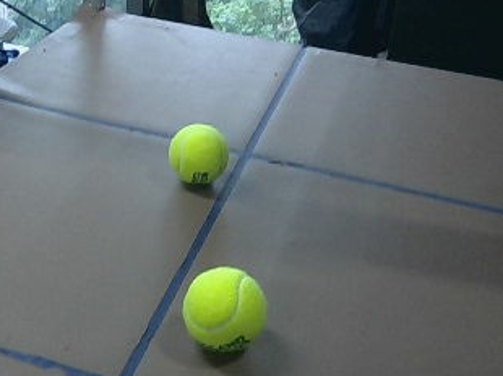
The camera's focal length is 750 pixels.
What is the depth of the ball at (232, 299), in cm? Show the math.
True span ≈ 6.9 cm
Edge pixels: (194, 338), (254, 279)
Apparent span = √((254 - 194)² + (338 - 279)²) = 84 px
Distance from the camera = focal length · true span / apparent span = 750 · 6.9 / 84 = 61.6 cm
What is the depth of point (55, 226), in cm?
77.7
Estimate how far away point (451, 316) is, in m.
0.686
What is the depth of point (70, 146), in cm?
92.3
